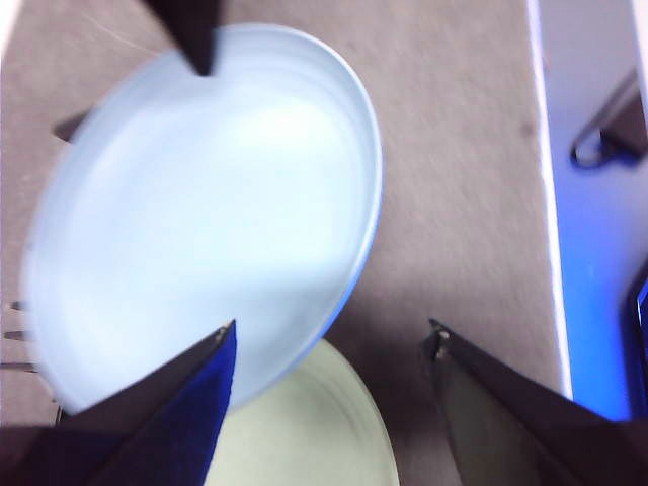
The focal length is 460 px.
**Of the point at (1, 263) and the point at (106, 319), is the latter farther from the camera? True or false?**
False

**For the point at (228, 429) and the point at (221, 356), whose distance to the camera is larger? Tell me briefly.**
It's the point at (228, 429).

**depth from camera for the point at (260, 266)
Tell me briefly.**
That's 231 mm.

**Say whether the point at (409, 59) sits closer to the lens than the point at (27, 380) does. True or false?**
True

